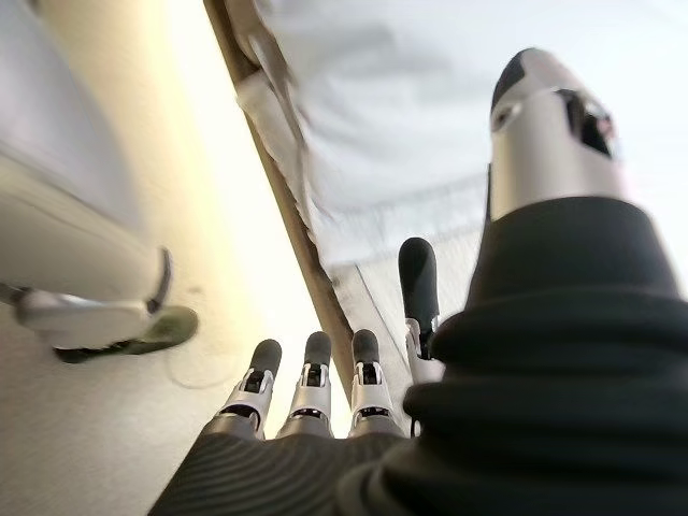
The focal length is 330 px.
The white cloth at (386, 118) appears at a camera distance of 36 centimeters.
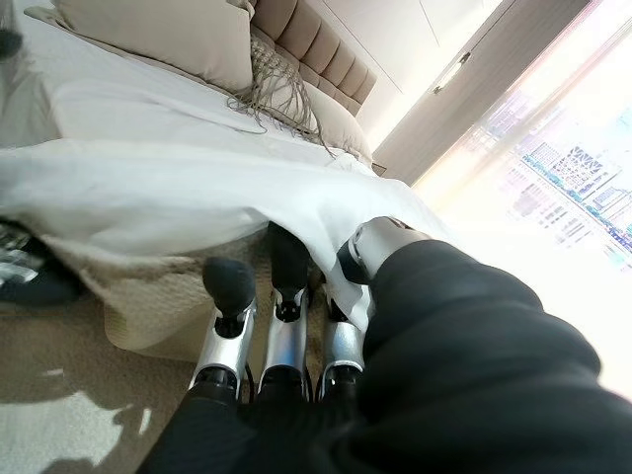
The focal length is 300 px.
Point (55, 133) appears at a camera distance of 50 centimeters.
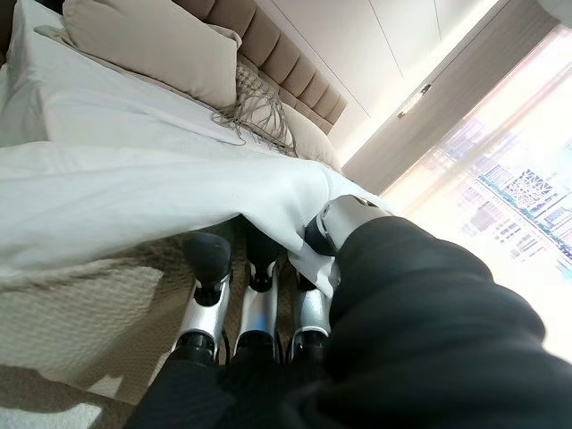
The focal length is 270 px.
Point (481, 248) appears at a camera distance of 265 centimeters.
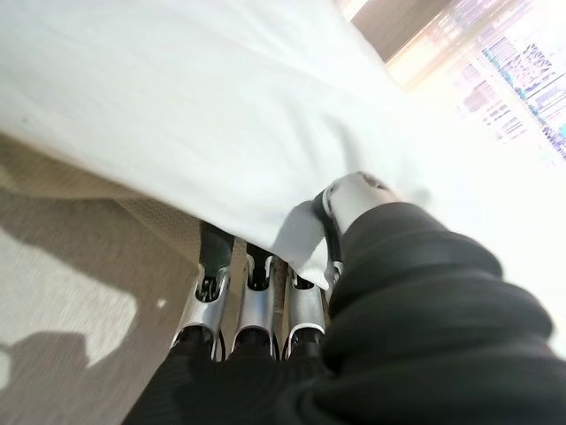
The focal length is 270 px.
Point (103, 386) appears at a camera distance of 16 centimeters.
